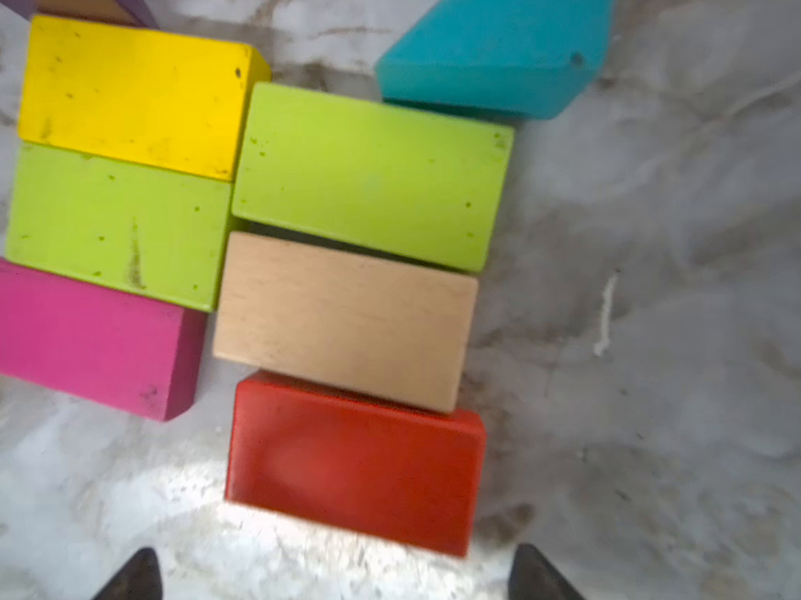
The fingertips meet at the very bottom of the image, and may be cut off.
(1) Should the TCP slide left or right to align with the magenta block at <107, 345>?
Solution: Left.
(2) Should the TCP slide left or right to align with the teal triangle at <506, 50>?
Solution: Right.
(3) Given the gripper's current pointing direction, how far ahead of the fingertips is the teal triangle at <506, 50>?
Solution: 3.4 centimetres.
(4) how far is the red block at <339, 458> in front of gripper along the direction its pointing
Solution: 1.4 centimetres.
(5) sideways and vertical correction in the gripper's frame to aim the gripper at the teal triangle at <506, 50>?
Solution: 3.0 centimetres to the right, then 8.9 centimetres up.
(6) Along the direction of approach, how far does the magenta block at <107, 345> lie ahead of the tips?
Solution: 3.9 centimetres.
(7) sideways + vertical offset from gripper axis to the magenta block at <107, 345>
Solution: 5.9 centimetres to the left, then 2.6 centimetres up.
